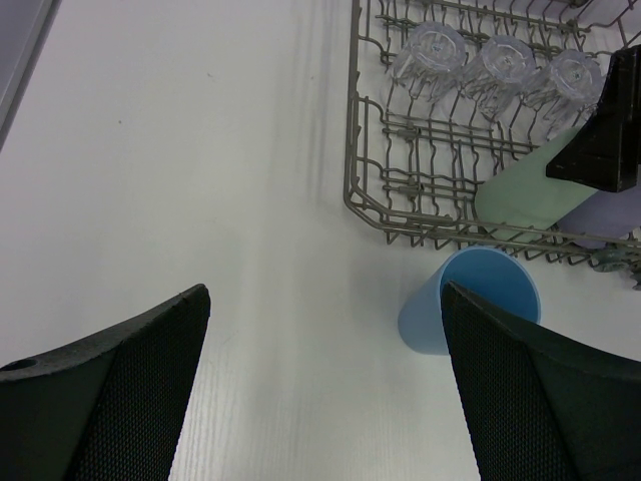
> With the dish rack located at x=417, y=160 held fixed, is a leftward move what the gripper needs to line up with it? (Y/N)
N
> Say right or left: where are the gripper jaws relative to the blue cup located at x=482, y=270 in the photo?
Left
> Which way in the image, up or down, should the robot move the blue cup located at x=482, y=270 to put it at the dish rack located at x=417, y=160?
Up
